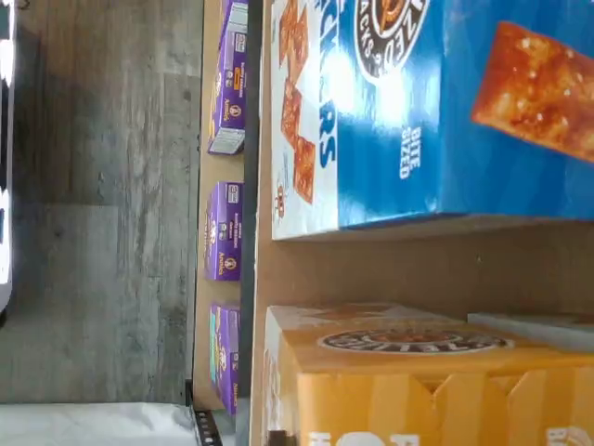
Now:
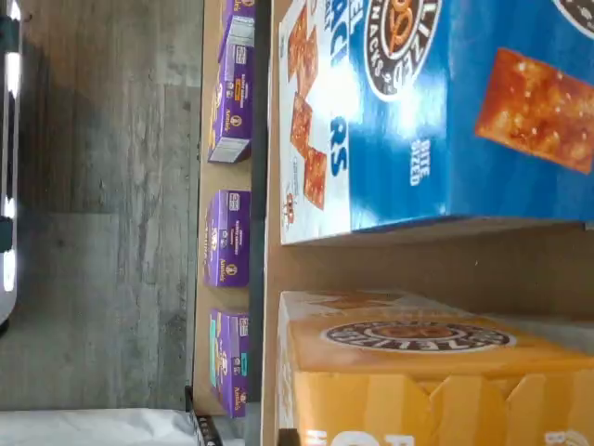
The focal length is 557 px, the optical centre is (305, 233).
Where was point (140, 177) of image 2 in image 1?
[139, 169]
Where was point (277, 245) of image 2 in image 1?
[268, 241]
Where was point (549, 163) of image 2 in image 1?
[557, 154]
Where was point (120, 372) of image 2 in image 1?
[119, 365]
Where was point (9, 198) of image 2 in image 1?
[3, 189]
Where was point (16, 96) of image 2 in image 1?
[10, 83]
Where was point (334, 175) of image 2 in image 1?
[323, 166]
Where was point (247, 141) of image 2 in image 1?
[244, 131]
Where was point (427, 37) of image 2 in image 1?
[420, 11]
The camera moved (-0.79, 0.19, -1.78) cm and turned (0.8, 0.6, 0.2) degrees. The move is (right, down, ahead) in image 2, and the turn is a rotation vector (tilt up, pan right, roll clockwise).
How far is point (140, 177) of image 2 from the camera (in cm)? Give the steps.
Match in image 1: (139, 169)
Lens distortion: small
Without the rotation = (139, 169) rotated by (-0.8, -0.6, -0.2) degrees = (133, 177)
Disparity in x = 133 - 140 = -7 px, too small to triangulate
Estimated depth ~ 103.6 cm
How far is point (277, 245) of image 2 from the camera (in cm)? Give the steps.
Match in image 1: (268, 241)
Lens distortion: small
Without the rotation = (268, 241) rotated by (-0.8, -0.6, -0.2) degrees = (262, 249)
Disparity in x = 262 - 277 = -15 px
Pixels from centre = 262 - 305 = -43 px
Depth = (focal length * move right - pixels from centre * move ahead) / disparity = (557 * (-0.79) - (-43) * (-1.78)) / (-15) = (-440.03 - 76.54) / (-15) = -516.57 / (-15) = 34.4 cm
